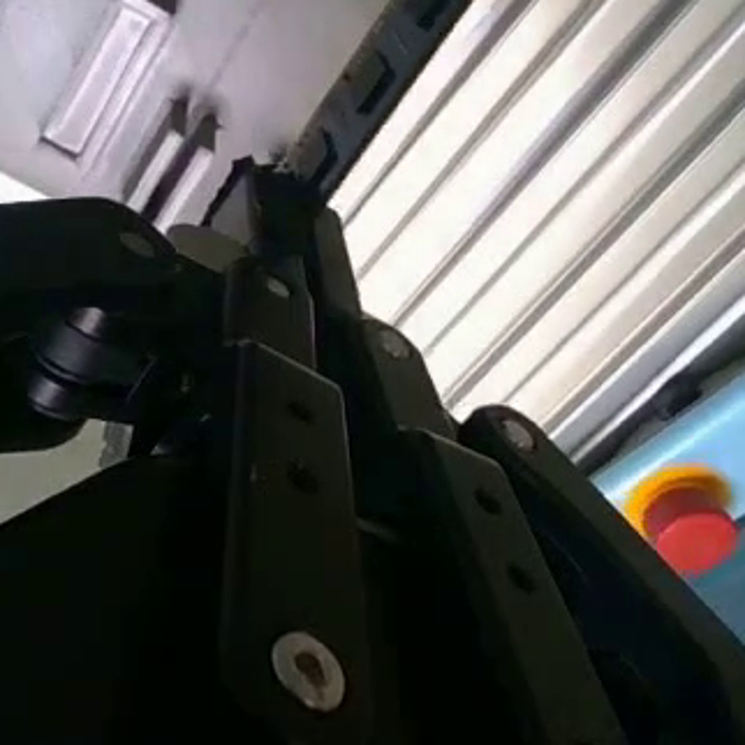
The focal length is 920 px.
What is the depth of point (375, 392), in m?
0.11
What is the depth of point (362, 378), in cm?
11.6
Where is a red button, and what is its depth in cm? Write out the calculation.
Pixel: (690, 526)
Edges: (665, 490), (715, 566)
Apparent span = √((715 − 665)² + (566 − 490)²) = 91 px
Actual span ≈ 3.0 cm
Depth = focal length × actual span / apparent span = 920 × 3.0 / 91 = 30.3 cm
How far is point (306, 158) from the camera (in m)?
0.16
